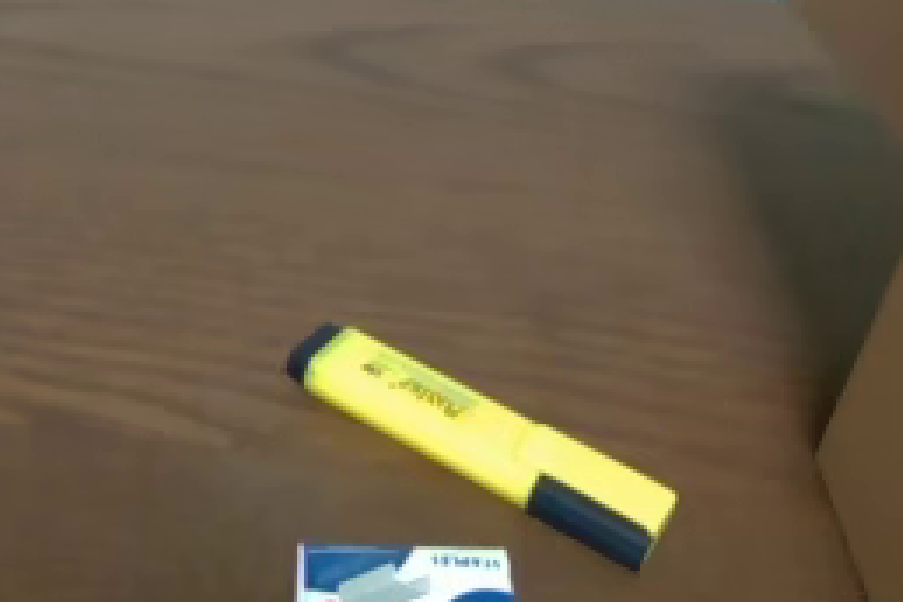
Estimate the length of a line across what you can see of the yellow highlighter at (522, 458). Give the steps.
Actual size ≈ 11.3 cm
Endpoints: (307, 341), (660, 534)
Size in the image = sqrt((660 - 307)^2 + (534 - 341)^2) = 402 px
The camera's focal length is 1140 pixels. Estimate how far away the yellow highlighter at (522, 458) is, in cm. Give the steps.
Distance from the camera = focal length * actual size / size in the image = 1140 * 11.3 / 402 = 32.0 cm
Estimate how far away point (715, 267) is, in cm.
40.4
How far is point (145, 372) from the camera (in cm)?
35.3
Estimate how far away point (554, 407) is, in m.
0.35
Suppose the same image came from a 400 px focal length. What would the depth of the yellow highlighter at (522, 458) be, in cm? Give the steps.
Distance from the camera = focal length * actual size / size in the image = 400 * 11.3 / 402 = 11.2 cm
